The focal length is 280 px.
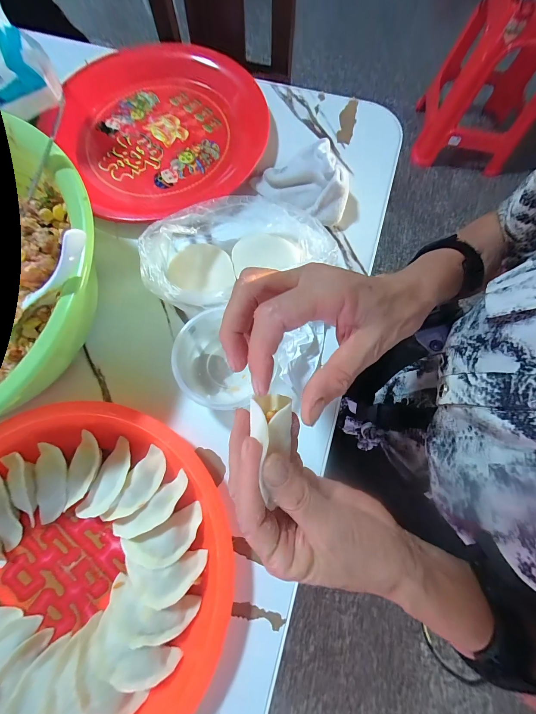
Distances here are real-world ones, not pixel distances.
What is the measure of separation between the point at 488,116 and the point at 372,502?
1.498 meters

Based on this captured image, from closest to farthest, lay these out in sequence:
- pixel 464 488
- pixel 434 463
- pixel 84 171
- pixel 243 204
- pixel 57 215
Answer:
1. pixel 464 488
2. pixel 434 463
3. pixel 57 215
4. pixel 243 204
5. pixel 84 171

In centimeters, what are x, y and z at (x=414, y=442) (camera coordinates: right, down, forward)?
(16.6, 9.7, 31.4)

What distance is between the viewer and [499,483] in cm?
17.7

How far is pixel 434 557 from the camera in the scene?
0.661 feet

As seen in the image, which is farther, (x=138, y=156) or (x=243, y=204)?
(x=138, y=156)

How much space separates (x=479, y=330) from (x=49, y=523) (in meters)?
0.416

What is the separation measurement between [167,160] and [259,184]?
132 mm

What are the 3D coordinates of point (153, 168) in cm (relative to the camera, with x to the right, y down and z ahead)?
(-15.5, -25.5, 37.6)

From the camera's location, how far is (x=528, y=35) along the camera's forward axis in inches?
27.41

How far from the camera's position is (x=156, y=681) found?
225 millimetres

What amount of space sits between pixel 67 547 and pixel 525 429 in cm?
38.5

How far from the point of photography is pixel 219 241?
35.2 centimetres

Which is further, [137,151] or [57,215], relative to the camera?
[137,151]

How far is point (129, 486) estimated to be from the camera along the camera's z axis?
0.859 feet

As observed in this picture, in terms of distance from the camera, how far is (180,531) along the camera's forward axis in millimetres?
257

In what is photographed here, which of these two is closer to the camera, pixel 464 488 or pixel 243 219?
pixel 464 488

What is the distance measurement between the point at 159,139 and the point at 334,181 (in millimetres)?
258

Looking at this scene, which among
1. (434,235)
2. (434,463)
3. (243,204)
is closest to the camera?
(434,463)

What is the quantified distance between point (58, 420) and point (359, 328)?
29.8 cm

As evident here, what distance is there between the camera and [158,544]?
25.0 centimetres

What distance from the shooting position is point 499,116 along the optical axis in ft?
3.399

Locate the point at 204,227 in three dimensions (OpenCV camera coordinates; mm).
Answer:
(-75, -155, 331)
